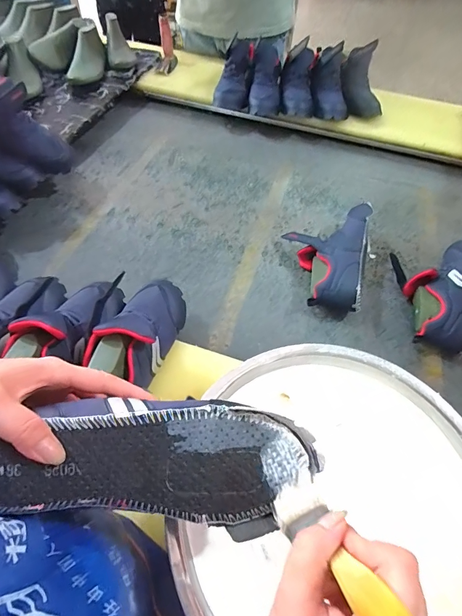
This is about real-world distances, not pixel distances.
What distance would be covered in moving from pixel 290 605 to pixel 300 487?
0.097 m

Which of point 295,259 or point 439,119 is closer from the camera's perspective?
point 295,259

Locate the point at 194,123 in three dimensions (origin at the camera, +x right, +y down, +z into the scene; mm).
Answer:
(-106, -531, 1039)

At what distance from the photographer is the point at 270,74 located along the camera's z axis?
3.167ft

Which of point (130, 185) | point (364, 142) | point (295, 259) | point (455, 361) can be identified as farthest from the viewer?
point (364, 142)

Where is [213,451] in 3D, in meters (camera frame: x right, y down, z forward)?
(-0.013, 0.104, 0.260)

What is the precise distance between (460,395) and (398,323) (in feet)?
0.499

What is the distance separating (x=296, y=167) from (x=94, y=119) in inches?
21.68

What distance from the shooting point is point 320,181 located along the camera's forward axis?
0.898 metres

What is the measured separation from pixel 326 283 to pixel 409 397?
25.3 cm

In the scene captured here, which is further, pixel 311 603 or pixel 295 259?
pixel 295 259

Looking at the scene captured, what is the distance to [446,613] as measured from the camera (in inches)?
12.91

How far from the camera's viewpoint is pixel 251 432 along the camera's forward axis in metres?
0.268

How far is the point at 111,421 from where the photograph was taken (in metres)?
0.257

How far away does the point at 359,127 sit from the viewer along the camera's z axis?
96.8 cm

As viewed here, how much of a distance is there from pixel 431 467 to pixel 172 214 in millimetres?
658

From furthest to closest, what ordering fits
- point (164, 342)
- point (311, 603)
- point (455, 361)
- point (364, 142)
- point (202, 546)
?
point (364, 142), point (455, 361), point (164, 342), point (202, 546), point (311, 603)

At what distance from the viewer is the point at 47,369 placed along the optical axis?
0.286 m

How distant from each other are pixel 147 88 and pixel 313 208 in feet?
2.165

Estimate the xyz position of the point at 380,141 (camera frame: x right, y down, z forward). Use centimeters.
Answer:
(40.5, -44.9, 97.4)

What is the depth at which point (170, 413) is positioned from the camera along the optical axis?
259mm

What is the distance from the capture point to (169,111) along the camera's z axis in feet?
3.474

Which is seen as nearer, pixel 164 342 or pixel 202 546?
pixel 202 546
